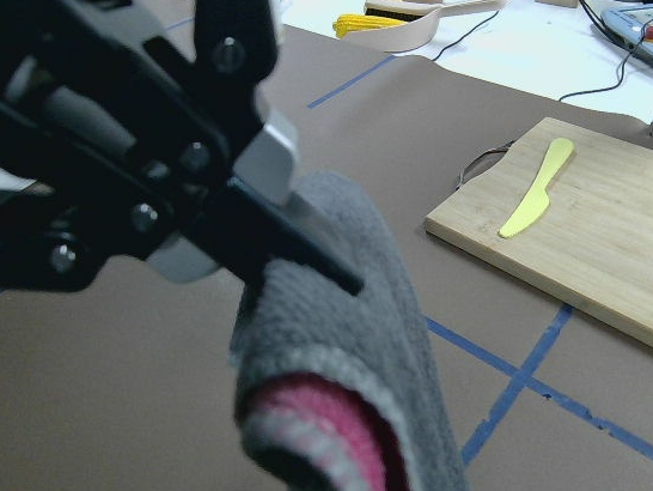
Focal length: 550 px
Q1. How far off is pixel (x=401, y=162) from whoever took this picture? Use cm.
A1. About 62 cm.

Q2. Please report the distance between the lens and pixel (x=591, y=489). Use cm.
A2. About 35 cm.

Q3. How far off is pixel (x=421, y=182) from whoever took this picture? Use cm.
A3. About 59 cm.

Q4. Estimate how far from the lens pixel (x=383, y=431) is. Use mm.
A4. About 133 mm.

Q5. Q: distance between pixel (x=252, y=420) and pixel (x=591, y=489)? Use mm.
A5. About 307 mm.

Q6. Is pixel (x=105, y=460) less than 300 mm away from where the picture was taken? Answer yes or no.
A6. No.

